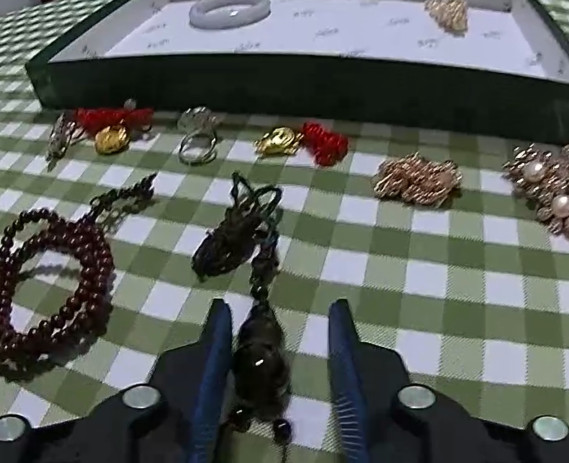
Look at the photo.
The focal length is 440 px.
Query: how far away is the dark corded pendant located at <260, 359> from the camera in this shot
Answer in centimeters.
Result: approximately 11.7 centimeters
Query: In this picture, how far from the camera is the pearl brooch located at <559, 190>? Answer in centimeters.
Result: approximately 15.6 centimeters
Query: How far away from the viewer does the gold brooch located at <449, 9> sit? Answer in centimeters.
Result: approximately 27.9 centimeters
Query: Along the optical axis, what's the offset from the spot at pixel <540, 363> to the dark green tray located at <310, 92>? Answer in centimeters.
Result: approximately 8.8 centimeters
Query: How far away does the spot at pixel <325, 379> sit from the point where this was shot? Answer in centimeters.
Result: approximately 12.6 centimeters
Query: How far is the spot at pixel <420, 420> from me, looking through this camera? Answer in centimeters.
Result: approximately 7.2 centimeters
